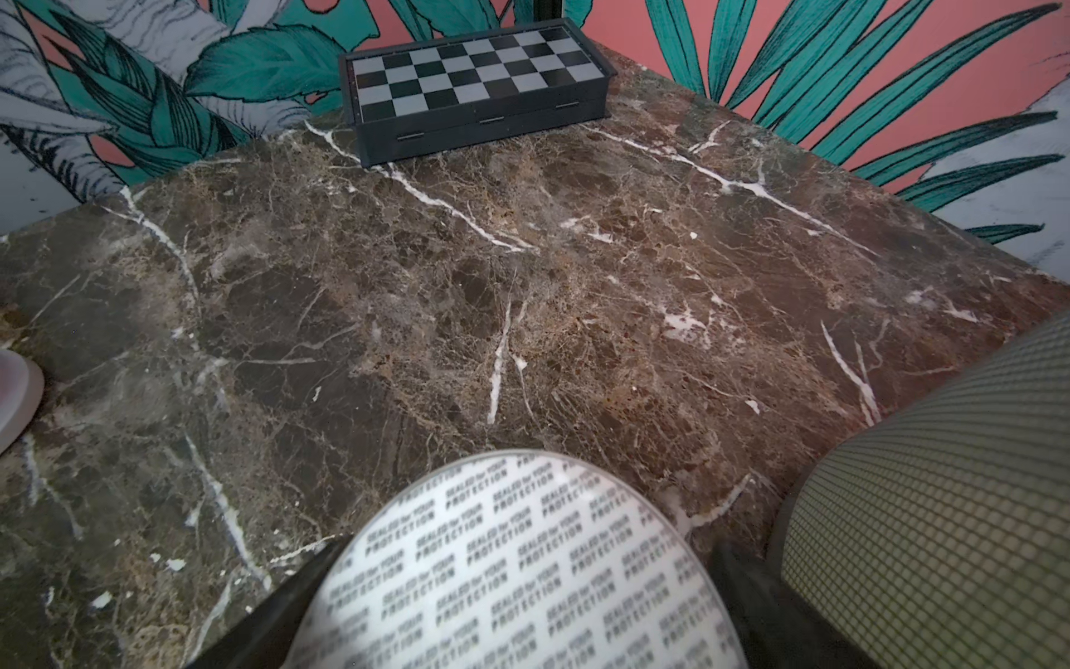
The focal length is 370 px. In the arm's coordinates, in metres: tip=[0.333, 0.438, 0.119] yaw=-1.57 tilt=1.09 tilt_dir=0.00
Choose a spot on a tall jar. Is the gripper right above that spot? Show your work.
Tall jar: at (510, 568)
Spot straight below the gripper: (532, 557)
Offset right in the image ≈ -0.005 m
Offset up in the image ≈ -0.005 m
Image right, in the arm's axes = (cos(yaw), sin(yaw)) = (cos(-1.57), sin(-1.57)) = (0.001, -1.000)
Image up, in the arm's axes = (-sin(yaw), cos(yaw)) = (1.000, 0.001)
Move = offset right × image right + offset up × image up = -0.005 × (0.001, -1.000) + (-0.005) × (1.000, 0.001) = (-0.005, 0.005) m
Goal = tip + move = (0.333, 0.438) + (-0.005, 0.005) = (0.328, 0.443) m
Distance to move = √((-0.005)² + 0.005²) = 0.007 m
Lined up (within 0.02 m)? 0.007 < 0.02, so yes
